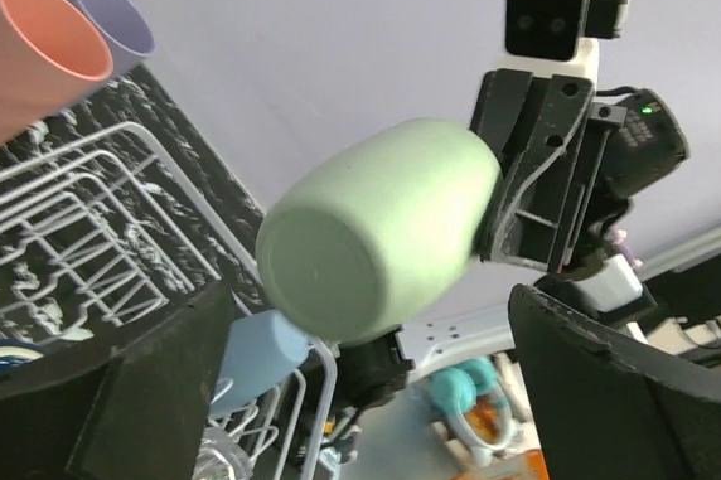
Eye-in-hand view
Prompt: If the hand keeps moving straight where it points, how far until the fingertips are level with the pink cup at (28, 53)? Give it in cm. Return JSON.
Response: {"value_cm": 23.3}

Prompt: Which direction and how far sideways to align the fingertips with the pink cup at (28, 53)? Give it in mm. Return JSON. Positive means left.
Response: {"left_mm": 246}

